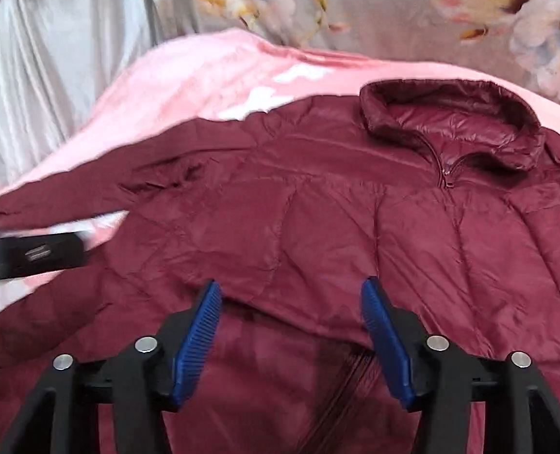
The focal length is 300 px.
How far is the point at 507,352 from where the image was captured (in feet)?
0.39

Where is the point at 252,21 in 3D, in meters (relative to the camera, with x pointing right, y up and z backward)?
(-0.069, 0.467, -0.568)

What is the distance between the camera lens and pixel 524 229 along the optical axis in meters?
0.18

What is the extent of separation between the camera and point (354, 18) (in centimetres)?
44.0

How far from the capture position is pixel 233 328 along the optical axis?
164 millimetres

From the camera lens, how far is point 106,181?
0.32m

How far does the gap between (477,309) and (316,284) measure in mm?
102

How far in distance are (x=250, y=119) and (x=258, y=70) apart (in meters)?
0.21

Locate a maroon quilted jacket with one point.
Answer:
(434, 234)

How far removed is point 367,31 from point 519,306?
51.9 centimetres

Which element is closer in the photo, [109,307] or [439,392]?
[439,392]

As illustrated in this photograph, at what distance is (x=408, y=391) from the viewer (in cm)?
6.2

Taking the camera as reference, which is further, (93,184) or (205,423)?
(93,184)

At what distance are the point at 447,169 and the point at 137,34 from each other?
2.448ft

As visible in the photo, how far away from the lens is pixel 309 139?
318mm

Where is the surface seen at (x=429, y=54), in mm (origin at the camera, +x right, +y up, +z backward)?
(264, 303, -419)

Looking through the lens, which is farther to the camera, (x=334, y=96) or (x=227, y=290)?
(x=334, y=96)

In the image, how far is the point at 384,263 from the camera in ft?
0.62
